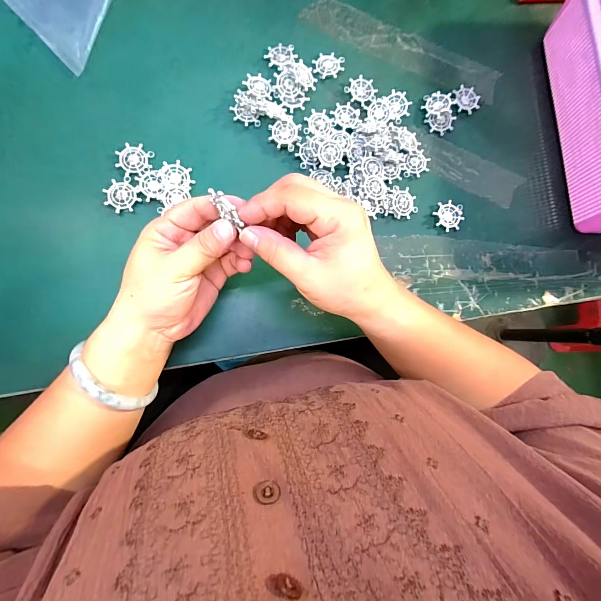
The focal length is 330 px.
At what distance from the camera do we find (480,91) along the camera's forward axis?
37.5cm

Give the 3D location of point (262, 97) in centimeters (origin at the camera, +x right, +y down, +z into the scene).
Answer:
(-3.9, -20.6, 33.5)

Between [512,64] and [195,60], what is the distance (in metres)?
0.359

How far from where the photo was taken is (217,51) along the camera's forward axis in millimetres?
343

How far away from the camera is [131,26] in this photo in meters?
0.332

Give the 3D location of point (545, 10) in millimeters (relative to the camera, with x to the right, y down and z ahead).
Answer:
(289, -342, 390)

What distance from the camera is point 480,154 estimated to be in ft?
1.213

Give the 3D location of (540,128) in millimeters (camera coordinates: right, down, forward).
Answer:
(277, -198, 381)

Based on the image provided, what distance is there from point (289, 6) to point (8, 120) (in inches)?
12.03

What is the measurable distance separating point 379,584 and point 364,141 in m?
0.347

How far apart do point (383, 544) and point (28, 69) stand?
47.9 centimetres

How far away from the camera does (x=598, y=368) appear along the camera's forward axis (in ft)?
3.966

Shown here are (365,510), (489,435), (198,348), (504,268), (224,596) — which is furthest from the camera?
(504,268)

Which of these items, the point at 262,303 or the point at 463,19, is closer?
the point at 262,303

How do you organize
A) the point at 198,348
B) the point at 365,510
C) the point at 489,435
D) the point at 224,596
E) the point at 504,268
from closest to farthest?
the point at 224,596 → the point at 365,510 → the point at 489,435 → the point at 198,348 → the point at 504,268

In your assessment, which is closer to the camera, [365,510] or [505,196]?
[365,510]

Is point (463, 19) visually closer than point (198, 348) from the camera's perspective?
No

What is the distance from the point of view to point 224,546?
0.151 meters

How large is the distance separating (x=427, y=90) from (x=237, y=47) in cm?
20.9

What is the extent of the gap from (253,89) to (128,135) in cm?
13.2

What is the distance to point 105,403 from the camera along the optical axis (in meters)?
0.230

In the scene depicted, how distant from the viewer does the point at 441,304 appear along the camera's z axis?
0.345 m

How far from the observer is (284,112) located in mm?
336
